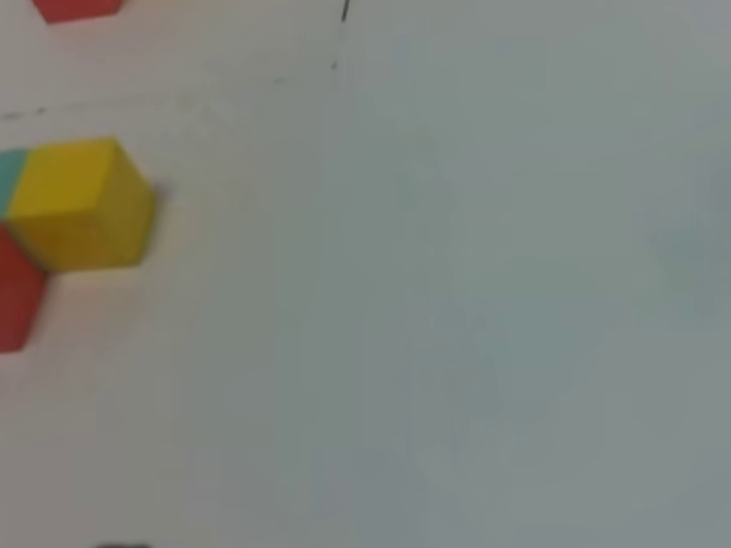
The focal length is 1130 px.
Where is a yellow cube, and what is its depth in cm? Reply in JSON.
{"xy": [81, 207], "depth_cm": 41.9}
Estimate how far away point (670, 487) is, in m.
0.358
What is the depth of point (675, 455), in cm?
36.5
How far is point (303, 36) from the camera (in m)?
0.519
